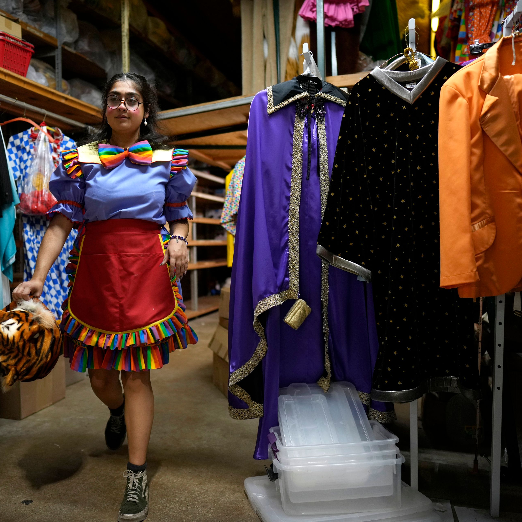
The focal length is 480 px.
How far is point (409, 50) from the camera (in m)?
1.650
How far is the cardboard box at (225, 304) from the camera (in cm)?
317.2
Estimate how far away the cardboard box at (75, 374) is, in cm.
334.8
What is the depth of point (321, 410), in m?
1.688
